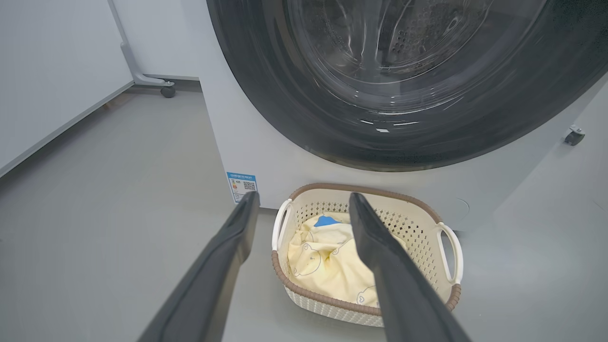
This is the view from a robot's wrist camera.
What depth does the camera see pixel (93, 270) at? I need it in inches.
19.9 inches

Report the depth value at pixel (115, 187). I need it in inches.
27.0 inches

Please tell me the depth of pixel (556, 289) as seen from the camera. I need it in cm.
49.6 centimetres

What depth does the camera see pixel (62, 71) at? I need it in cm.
75.4 centimetres

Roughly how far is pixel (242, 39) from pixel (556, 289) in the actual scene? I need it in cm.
81.5 centimetres

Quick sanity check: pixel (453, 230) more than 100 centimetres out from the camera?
no

